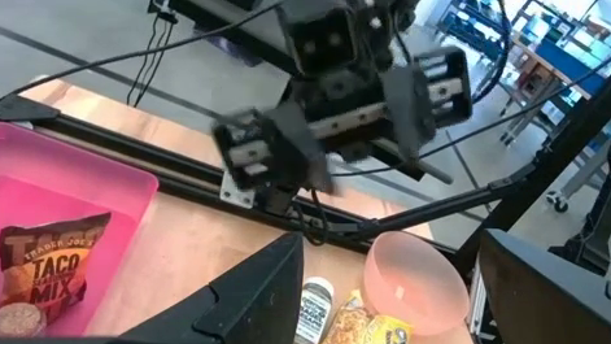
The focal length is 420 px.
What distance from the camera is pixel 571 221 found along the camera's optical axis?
12.015ft

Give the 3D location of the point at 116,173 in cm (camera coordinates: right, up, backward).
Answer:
(-22.9, -0.1, -53.8)

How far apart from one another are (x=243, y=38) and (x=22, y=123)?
1.497 feet

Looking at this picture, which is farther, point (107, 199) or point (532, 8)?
point (532, 8)

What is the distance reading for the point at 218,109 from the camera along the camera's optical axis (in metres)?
2.562

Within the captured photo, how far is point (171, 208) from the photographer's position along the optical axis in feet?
1.973

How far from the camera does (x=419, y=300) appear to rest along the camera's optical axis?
646 mm

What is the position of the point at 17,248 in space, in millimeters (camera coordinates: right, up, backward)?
(-224, -60, -351)

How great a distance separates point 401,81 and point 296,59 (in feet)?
0.253

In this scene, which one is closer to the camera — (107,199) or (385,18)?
(385,18)

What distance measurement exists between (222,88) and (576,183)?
3.210 metres

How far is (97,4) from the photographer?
112.55 inches

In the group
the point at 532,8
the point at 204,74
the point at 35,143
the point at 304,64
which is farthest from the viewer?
the point at 532,8

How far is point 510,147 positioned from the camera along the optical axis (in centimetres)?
441.4

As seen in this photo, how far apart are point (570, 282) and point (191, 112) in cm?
246.7

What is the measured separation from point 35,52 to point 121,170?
6.796 feet

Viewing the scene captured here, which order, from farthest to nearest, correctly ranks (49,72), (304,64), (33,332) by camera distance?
(49,72)
(33,332)
(304,64)

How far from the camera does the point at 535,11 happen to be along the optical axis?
4.598 m

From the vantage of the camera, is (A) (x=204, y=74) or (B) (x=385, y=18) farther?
(A) (x=204, y=74)

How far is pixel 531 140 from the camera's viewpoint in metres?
4.616

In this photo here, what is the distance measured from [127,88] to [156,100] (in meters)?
0.148

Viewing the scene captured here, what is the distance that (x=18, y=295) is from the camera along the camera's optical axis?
0.375m

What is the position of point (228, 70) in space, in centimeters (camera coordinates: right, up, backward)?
(-53.1, 71.4, -303.0)
